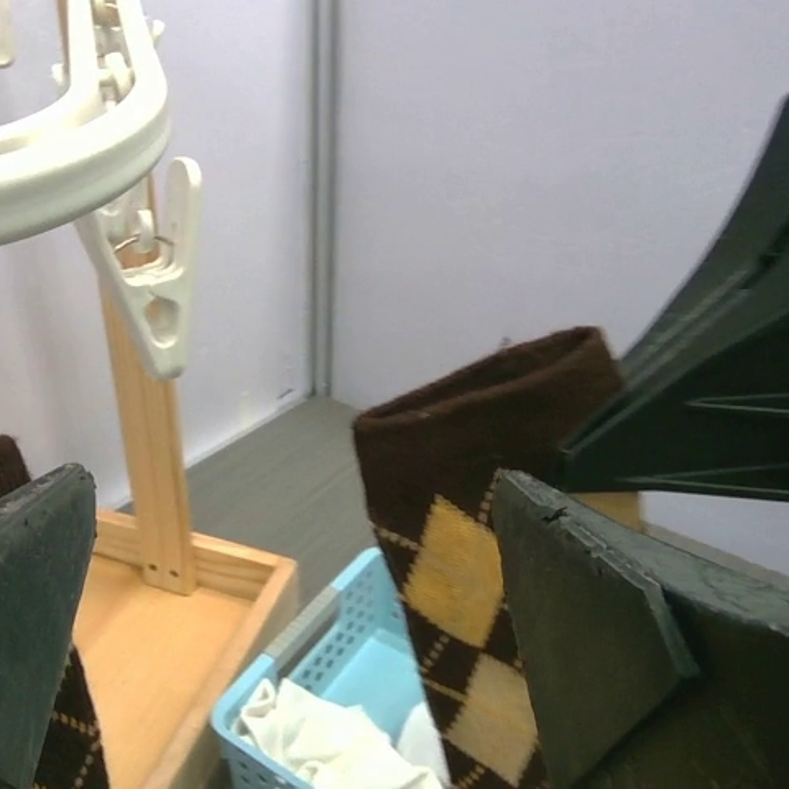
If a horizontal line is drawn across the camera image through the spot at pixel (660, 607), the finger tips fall above it.
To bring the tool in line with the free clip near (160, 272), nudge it left.
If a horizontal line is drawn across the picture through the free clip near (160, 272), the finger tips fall below it.
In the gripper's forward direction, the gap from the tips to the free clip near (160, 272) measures 0.049 m.
